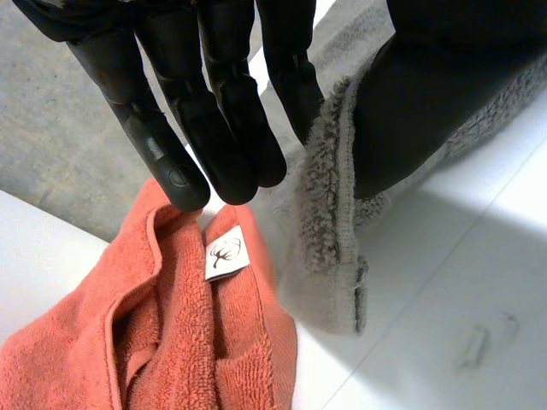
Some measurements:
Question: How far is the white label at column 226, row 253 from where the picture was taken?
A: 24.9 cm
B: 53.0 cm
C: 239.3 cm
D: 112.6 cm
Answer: A

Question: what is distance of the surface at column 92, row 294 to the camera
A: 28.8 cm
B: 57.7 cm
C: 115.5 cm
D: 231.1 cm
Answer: A

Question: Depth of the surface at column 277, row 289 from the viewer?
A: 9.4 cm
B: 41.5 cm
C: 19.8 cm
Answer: C

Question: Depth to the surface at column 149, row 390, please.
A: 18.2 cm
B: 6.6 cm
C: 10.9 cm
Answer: A

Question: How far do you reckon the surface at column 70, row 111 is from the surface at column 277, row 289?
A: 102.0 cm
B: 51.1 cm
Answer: B

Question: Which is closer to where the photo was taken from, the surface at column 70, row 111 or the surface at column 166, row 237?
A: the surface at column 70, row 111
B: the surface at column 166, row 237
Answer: B

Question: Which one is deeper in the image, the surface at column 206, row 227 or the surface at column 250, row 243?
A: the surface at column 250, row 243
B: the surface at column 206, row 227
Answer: B

